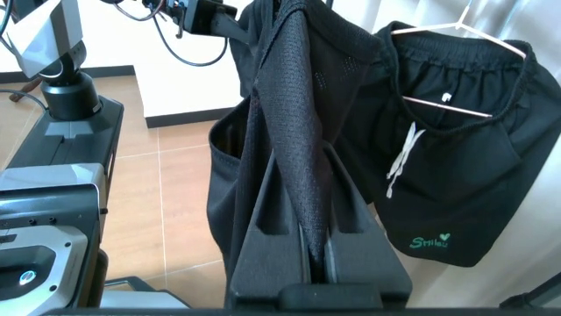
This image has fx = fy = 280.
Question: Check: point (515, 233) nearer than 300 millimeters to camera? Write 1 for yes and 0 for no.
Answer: 0

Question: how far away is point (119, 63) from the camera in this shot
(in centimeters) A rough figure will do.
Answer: Roughly 201 centimeters from the viewpoint.

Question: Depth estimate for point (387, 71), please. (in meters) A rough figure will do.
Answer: Maybe 0.48 meters.

